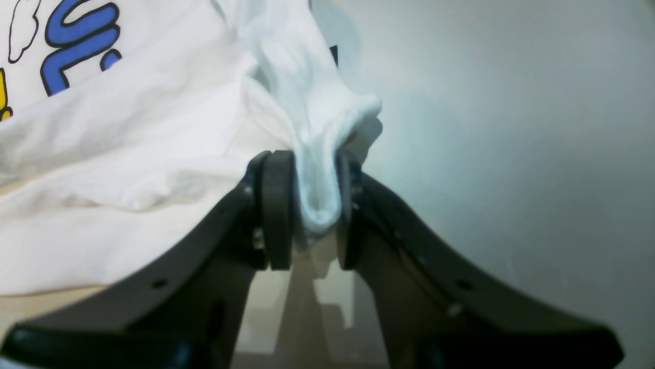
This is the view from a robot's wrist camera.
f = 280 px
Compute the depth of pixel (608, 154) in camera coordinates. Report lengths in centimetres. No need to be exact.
15 cm

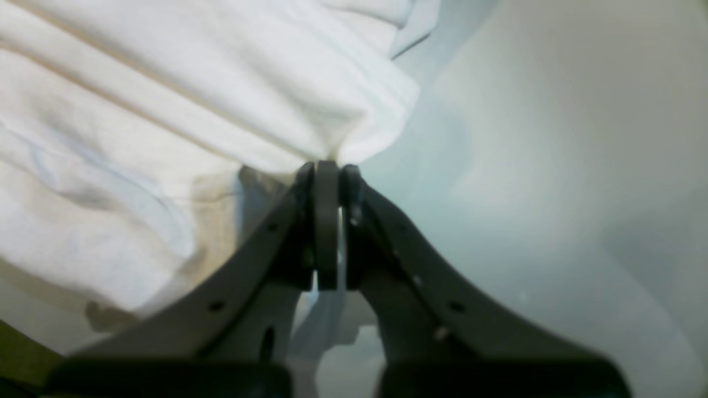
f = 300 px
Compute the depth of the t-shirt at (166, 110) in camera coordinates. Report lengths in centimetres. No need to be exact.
13 cm

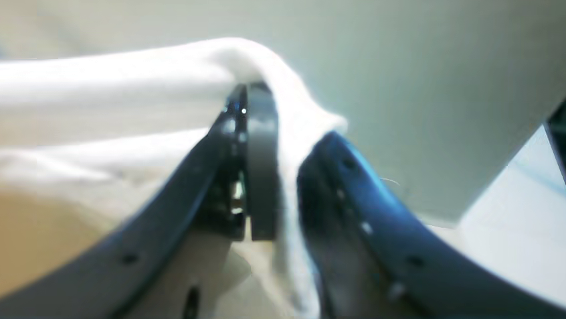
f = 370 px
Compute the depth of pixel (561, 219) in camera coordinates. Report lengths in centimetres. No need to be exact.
55 cm

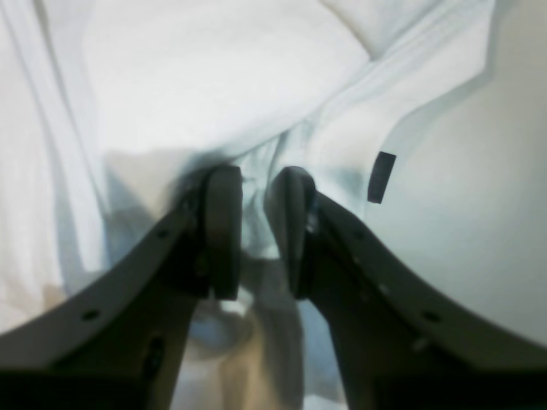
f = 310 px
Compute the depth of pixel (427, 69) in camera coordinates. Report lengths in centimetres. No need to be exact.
12 cm

